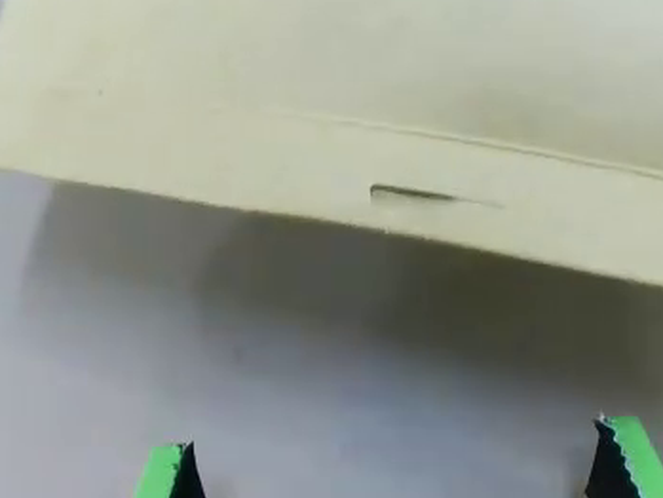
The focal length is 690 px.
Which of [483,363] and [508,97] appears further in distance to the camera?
[483,363]

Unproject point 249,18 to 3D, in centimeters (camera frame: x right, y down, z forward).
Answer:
(-1.7, -4.8, 13.9)

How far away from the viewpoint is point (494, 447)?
163mm

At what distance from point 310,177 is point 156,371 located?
82 mm

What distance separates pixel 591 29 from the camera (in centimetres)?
12.4

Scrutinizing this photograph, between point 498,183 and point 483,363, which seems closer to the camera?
point 498,183

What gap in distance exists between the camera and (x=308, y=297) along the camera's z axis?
182 mm

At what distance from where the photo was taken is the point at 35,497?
16.7 centimetres

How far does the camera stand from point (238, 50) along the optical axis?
0.450ft

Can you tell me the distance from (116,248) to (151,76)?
0.226ft

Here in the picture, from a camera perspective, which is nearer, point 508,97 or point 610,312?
point 508,97

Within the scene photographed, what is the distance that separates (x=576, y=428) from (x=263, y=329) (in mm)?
85

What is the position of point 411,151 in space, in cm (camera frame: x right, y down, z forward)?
(1.5, -1.8, 12.6)

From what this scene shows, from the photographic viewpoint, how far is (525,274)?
0.179 m

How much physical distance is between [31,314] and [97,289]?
2.2cm

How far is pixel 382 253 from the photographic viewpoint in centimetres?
18.5

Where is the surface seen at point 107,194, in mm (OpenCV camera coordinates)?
(-68, -17, 200)

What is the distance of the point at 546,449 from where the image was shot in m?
0.161

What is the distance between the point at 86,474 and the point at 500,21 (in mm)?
149

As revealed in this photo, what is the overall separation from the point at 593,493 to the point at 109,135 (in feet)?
0.424

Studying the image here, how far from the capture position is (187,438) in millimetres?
170
